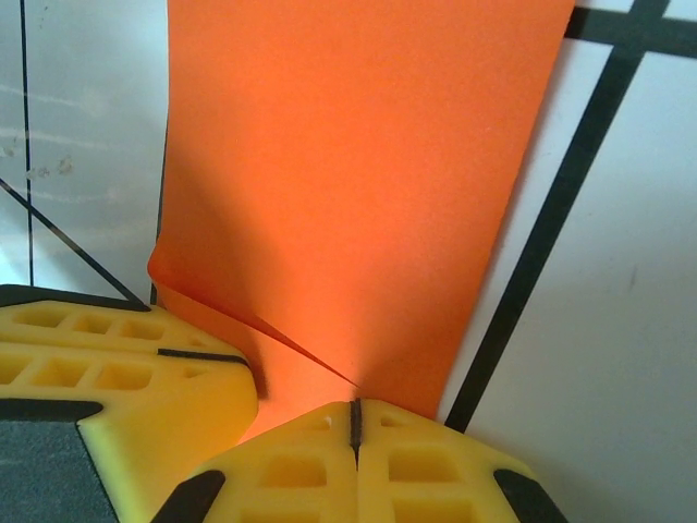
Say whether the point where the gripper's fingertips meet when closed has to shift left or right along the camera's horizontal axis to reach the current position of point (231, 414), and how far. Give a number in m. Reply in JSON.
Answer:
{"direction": "left", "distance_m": 0.030}

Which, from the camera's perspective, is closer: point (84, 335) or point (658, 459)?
point (658, 459)

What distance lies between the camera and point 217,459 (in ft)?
0.222

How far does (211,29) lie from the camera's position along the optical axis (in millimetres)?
100

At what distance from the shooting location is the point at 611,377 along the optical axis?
0.064 meters

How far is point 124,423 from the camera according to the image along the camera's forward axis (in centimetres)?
8.0

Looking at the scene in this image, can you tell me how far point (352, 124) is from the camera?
0.271 feet

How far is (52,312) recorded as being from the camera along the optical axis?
11.0cm

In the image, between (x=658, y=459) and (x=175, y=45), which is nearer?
(x=658, y=459)

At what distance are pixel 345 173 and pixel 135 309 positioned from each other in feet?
0.252

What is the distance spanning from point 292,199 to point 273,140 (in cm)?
1.4

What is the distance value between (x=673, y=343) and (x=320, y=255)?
0.063 meters

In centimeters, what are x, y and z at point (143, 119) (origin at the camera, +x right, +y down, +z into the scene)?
(-6.0, -4.3, 12.5)

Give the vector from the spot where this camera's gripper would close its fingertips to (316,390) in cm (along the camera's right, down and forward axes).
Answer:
(-1.0, -0.5, 0.8)

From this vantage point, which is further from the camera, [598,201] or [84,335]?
[84,335]

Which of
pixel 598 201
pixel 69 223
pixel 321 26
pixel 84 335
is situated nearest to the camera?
pixel 598 201

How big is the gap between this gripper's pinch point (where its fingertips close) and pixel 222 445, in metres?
0.034

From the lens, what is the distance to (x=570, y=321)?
0.066 meters

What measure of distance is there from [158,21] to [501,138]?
0.322 ft

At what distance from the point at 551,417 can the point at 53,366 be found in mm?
97

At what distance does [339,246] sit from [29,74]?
0.159 metres

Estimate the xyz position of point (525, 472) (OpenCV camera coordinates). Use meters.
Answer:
(0.028, 0.032, 0.067)

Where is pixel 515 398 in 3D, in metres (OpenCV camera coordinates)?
(0.029, 0.023, 0.074)

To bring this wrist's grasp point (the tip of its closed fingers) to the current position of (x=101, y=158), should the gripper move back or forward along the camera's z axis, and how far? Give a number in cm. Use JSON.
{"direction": "forward", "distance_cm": 5.0}

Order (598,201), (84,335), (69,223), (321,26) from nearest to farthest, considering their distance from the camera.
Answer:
(598,201)
(321,26)
(84,335)
(69,223)

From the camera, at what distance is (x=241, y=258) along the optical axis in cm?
10.9

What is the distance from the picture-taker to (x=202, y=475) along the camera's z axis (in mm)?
64
